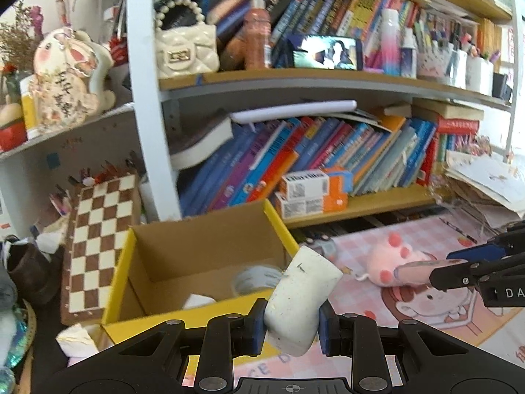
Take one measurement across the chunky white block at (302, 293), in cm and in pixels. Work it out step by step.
Actual span ≈ 5.4 cm
Opposite edges: (278, 348), (320, 255)
Span in pixels = √((320 - 278)² + (348 - 255)²) = 102 px
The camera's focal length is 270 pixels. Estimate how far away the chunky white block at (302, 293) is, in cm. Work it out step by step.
Depth = focal length · actual span / span in pixels = 270 · 5.4 / 102 = 14.3 cm
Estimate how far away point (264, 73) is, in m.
0.38
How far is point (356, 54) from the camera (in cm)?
43.8
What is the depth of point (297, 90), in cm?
63.4
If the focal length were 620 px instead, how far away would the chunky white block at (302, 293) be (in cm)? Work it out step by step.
Depth = focal length · actual span / span in pixels = 620 · 5.4 / 102 = 32.8 cm
